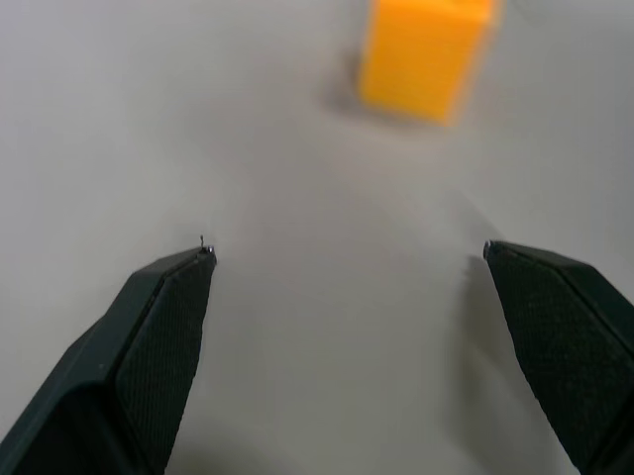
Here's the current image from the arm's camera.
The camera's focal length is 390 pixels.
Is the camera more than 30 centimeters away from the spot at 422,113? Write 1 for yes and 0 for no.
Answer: 0
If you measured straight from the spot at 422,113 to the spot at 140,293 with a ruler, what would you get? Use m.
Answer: 0.093 meters
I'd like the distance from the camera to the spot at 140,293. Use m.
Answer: 0.069 meters
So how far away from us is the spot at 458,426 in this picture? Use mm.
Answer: 84 millimeters
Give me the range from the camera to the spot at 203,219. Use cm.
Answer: 10.6 centimeters
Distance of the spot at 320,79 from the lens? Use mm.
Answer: 127 millimeters
